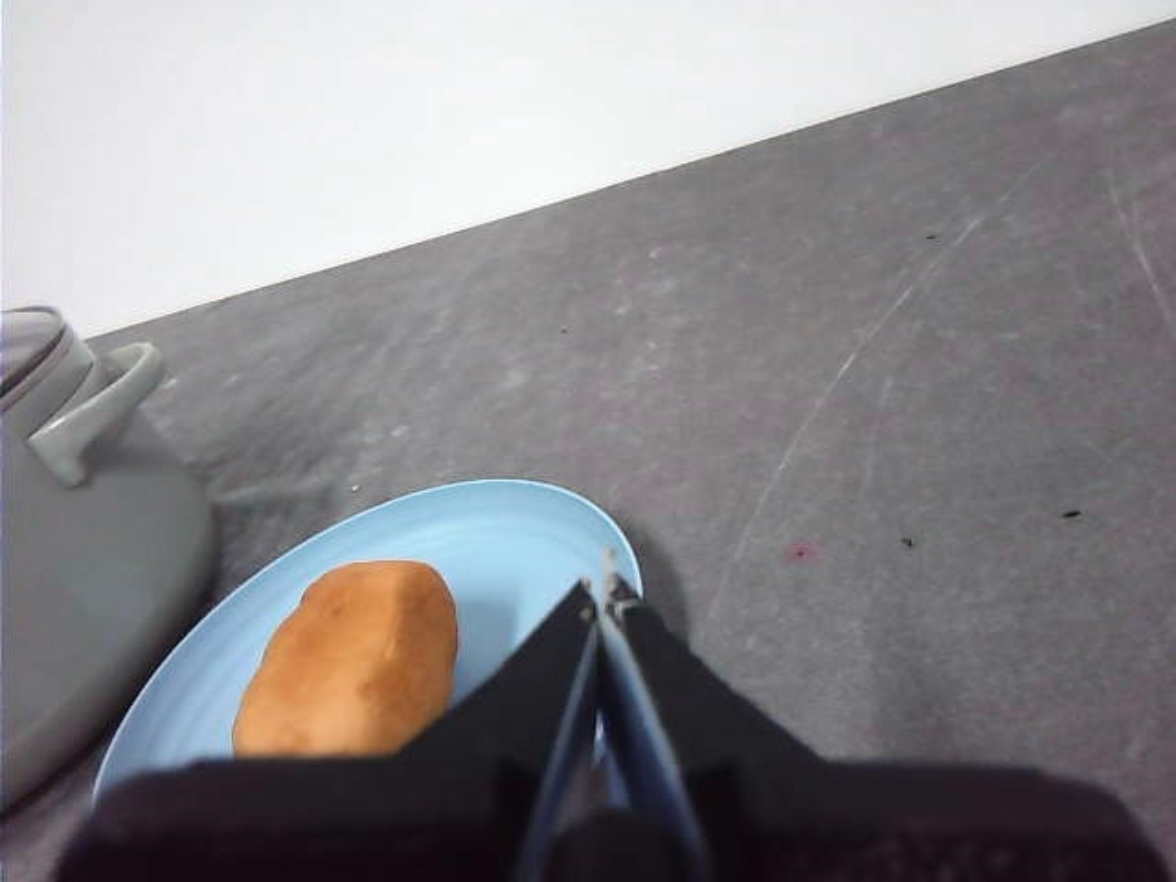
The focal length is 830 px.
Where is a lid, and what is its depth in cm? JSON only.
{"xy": [46, 326], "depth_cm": 37.1}
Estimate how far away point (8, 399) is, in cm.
30.5
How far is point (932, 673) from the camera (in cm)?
24.4
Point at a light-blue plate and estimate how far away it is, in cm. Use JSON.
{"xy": [508, 542], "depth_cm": 35.1}
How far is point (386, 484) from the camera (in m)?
0.441
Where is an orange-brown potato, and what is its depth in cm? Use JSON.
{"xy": [353, 678], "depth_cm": 24.7}
